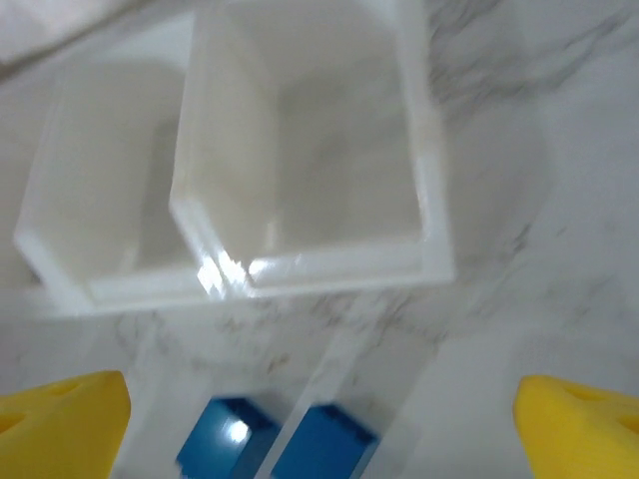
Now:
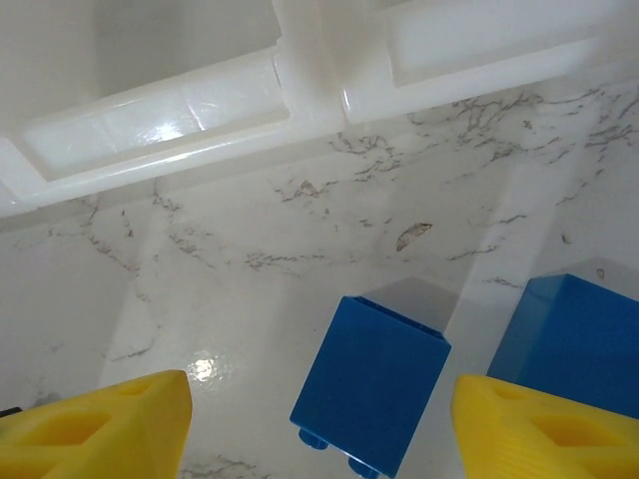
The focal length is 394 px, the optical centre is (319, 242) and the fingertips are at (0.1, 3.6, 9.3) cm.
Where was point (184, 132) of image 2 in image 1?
[165, 290]
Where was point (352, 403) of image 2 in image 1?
[205, 456]
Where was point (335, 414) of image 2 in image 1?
[196, 461]
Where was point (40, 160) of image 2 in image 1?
[92, 296]
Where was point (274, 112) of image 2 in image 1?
[201, 290]
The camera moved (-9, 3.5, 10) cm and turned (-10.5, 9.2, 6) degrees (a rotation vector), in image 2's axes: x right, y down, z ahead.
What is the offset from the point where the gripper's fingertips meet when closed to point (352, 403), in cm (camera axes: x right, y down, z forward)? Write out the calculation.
Match in image 1: (205, 456)
Lens distortion: small
Corrected for the turn = (205, 456) rotated by (10.5, -9.2, -6) degrees = (164, 392)
Shift in x = 164 - 352 = -188 px
Pixels from centre = 164 - 319 = -155 px
Depth = (focal length * move right - pixels from centre * move ahead) / shift = (394 * (-9) - (-155) * 10) / (-188) = (-3546 - (-1550)) / (-188) = -1996 / (-188) = 10.6 cm
Right of the camera = (x - centre x) * depth / focal length = (352 - 319) * 10.6 / 394 = 0.9 cm
Down from the camera = (y - centre y) * depth / focal length = (403 - 242) * 10.6 / 394 = 4.3 cm
Offset = (right, down, depth) - fingertips = (0.9, 4.3, 10.6) - (0.1, 3.6, 9.3) = (0.8, 0.7, 1.3) cm
Would the fingertips close on that exact spot? maybe
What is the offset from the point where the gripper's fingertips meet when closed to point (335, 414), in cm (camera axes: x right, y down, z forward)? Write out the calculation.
Match in image 1: (196, 461)
Lens distortion: small
Corrected for the turn = (196, 461) rotated by (10.5, -9.2, -6) degrees = (156, 398)
Shift in x = 156 - 335 = -179 px
Pixels from centre = 156 - 319 = -163 px
Depth = (focal length * move right - pixels from centre * move ahead) / shift = (394 * (-9) - (-163) * 10) / (-179) = (-3546 - (-1630)) / (-179) = -1916 / (-179) = 10.7 cm
Right of the camera = (x - centre x) * depth / focal length = (335 - 319) * 10.7 / 394 = 0.4 cm
Down from the camera = (y - centre y) * depth / focal length = (414 - 242) * 10.7 / 394 = 4.7 cm
Offset = (right, down, depth) - fingertips = (0.4, 4.7, 10.7) - (0.1, 3.6, 9.3) = (0.3, 1.1, 1.4) cm
Would the fingertips close on that exact spot? maybe
